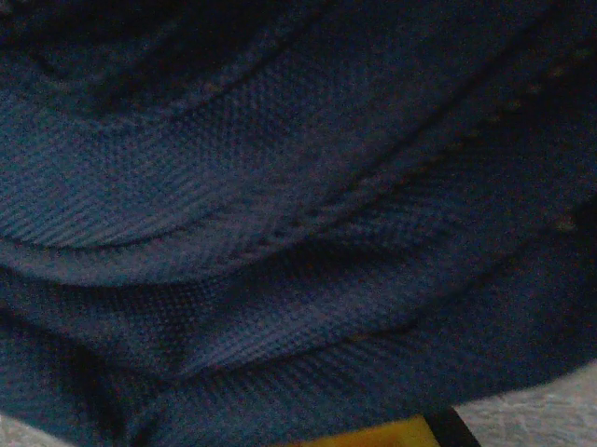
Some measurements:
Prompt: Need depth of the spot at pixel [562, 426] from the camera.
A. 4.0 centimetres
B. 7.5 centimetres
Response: B

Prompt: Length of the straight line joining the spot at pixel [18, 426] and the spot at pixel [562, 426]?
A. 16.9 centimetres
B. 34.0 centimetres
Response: A

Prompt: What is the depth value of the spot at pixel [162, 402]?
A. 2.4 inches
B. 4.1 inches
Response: A

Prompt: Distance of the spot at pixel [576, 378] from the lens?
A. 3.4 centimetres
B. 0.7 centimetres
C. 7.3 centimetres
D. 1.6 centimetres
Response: C

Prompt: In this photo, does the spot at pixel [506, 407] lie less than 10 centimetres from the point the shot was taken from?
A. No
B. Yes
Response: B

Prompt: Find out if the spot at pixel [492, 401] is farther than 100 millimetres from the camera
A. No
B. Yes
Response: A

